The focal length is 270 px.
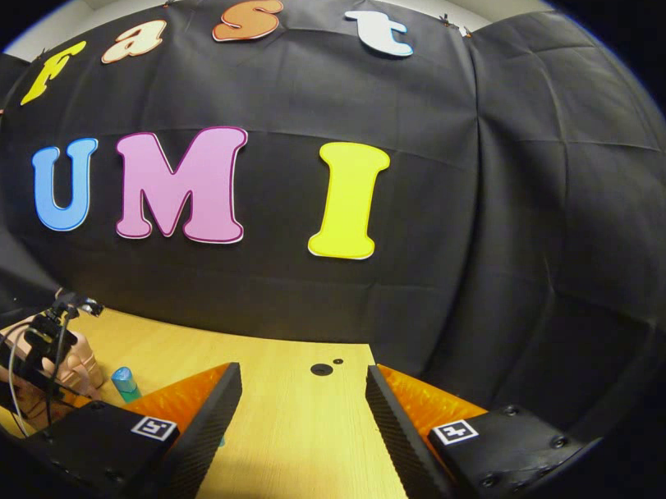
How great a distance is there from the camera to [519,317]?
0.511 m

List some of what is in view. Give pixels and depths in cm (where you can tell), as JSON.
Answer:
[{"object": "worktop", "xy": [302, 459]}, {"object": "suitcase", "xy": [76, 368]}, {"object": "blue-capped bottle", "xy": [125, 382], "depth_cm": 24.6}]

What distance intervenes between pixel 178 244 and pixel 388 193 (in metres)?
0.520

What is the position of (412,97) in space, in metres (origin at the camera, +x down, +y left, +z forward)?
(-0.438, -0.217, 0.546)

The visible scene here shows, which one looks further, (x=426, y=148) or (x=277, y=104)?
(x=426, y=148)

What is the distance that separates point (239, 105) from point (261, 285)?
49.3 centimetres

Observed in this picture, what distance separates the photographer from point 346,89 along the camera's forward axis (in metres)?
0.523

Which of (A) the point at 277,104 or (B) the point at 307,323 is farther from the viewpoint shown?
(B) the point at 307,323

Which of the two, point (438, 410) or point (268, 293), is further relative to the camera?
point (268, 293)

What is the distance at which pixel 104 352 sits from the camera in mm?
418

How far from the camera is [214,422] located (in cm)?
8.1

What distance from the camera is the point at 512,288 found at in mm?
538

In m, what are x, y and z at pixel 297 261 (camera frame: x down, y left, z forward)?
(0.031, 0.081, 0.603)

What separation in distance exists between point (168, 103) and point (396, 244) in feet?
2.287

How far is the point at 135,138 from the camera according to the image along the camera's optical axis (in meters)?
0.461

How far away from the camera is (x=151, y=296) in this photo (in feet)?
1.912

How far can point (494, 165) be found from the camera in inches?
22.49

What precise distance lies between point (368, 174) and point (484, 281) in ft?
1.414
